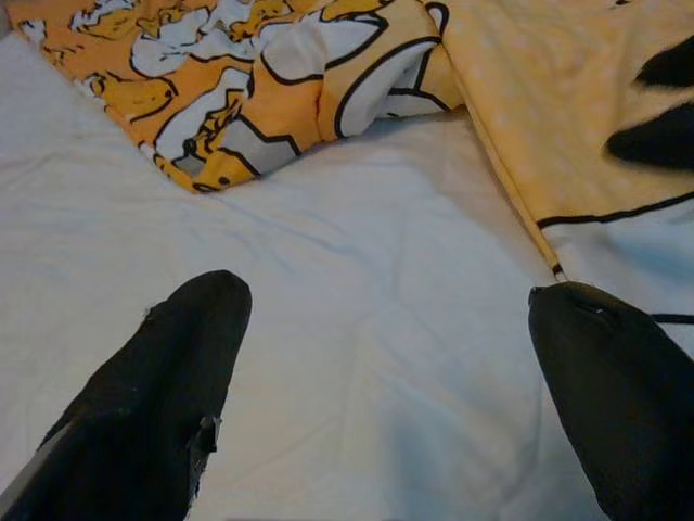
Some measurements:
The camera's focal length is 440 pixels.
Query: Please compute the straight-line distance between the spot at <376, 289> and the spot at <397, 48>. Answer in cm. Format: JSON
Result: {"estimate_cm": 19.9}
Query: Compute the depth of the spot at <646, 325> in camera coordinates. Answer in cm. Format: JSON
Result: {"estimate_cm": 7.5}
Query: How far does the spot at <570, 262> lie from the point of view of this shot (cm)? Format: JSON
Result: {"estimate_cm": 27.3}
